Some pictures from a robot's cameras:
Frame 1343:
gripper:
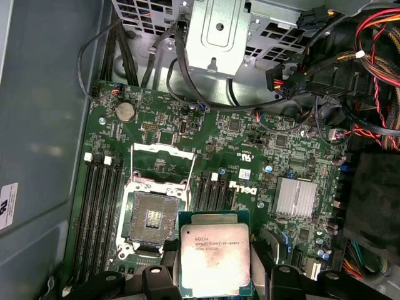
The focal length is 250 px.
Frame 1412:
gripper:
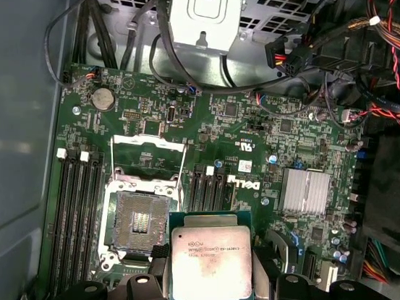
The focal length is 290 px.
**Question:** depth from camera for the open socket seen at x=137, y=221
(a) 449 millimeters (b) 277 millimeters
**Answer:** b

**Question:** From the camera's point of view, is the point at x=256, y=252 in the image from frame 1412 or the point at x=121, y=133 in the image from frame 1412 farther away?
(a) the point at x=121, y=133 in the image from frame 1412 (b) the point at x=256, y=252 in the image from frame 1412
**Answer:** a

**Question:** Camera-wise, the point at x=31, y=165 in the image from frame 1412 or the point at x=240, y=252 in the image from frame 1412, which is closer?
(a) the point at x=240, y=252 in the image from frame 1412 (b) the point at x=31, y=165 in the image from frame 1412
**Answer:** a

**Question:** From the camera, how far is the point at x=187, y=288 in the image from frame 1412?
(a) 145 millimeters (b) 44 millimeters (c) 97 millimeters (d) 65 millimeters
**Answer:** a

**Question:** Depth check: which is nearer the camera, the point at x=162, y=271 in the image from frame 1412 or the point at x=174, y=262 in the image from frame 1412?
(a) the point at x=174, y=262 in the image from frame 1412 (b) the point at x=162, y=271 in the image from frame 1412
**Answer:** b

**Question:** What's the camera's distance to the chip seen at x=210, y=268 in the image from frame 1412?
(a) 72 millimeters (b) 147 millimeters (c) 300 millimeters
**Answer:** b

